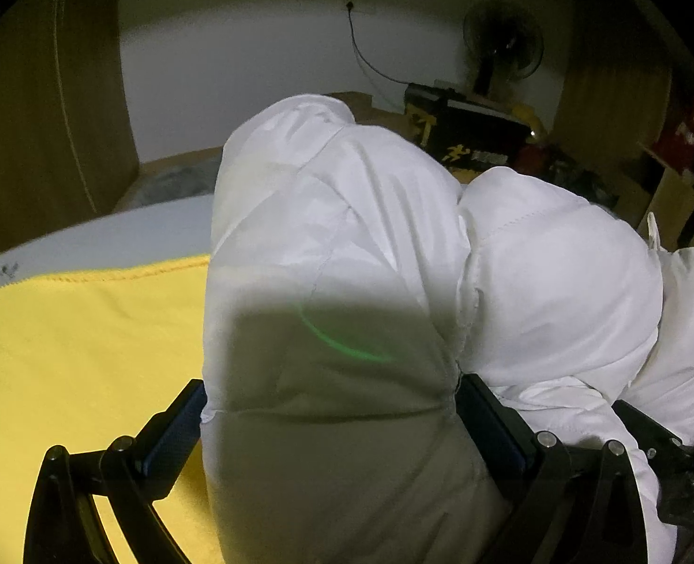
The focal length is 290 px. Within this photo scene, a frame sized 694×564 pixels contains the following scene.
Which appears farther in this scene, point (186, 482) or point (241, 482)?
point (186, 482)

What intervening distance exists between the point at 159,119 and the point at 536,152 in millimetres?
1935

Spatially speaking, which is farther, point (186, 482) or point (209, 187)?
point (209, 187)

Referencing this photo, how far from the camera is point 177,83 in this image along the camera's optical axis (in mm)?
970

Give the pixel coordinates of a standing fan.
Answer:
(504, 41)

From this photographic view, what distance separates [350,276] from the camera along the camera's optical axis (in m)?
0.109

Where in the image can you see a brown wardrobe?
(43, 121)

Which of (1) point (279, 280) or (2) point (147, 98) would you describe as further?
(2) point (147, 98)

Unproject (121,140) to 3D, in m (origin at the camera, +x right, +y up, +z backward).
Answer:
(-1.079, 0.710, -0.953)

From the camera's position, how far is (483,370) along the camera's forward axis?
4.56 inches

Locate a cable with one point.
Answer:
[373, 67]

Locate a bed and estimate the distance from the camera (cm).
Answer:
(105, 234), 21.9 cm

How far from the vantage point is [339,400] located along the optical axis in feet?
0.309

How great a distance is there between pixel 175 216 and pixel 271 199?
0.586 ft

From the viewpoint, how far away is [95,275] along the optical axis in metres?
0.172

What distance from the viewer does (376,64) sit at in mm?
1136

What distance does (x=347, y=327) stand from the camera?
0.103m

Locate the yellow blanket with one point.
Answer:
[72, 347]

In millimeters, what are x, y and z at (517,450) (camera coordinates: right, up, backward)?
(49, -46, -61)

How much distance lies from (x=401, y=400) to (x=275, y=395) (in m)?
0.046

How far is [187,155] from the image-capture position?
123.4cm

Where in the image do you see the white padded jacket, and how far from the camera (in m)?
(330, 243), 0.112 m

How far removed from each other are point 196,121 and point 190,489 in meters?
1.546
